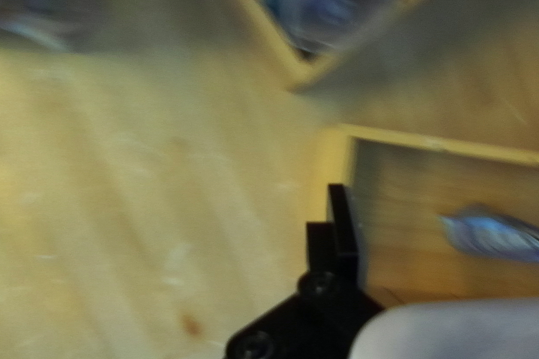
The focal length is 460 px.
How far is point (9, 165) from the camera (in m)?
0.312
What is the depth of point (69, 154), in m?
0.319
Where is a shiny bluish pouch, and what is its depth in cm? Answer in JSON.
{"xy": [507, 235], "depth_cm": 35.7}
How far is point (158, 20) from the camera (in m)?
0.319
